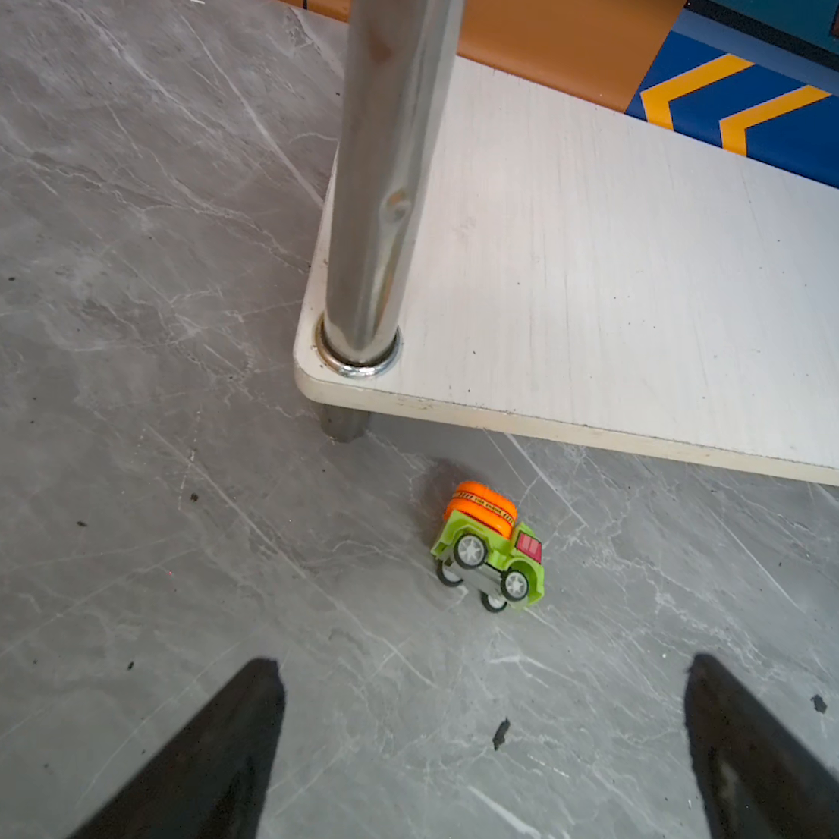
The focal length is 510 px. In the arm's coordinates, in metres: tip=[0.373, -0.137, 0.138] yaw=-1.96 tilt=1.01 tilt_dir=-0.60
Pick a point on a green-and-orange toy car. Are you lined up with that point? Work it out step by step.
Green-and-orange toy car: pixel (483, 544)
Spot straight below the gripper: (376, 697)
Offset right in the image ≈ 0.034 m
Offset up in the image ≈ 0.050 m
Image right, in the arm's axes = (cos(yaw), sin(yaw)) = (cos(-1.96), sin(-1.96)) = (-0.379, -0.925)
Image up, in the arm's axes = (-sin(yaw), cos(yaw)) = (0.925, -0.379)
Move = offset right × image right + offset up × image up = 0.034 × (-0.379, -0.925) + 0.050 × (0.925, -0.379) = (0.033, -0.050) m
Goal = tip + move = (0.373, -0.137) + (0.033, -0.050) = (0.406, -0.187) m
Distance to move = √(0.033² + (-0.050)²) = 0.060 m
Lined up (within 0.02 m)? 0.060 ≥ 0.02, so no
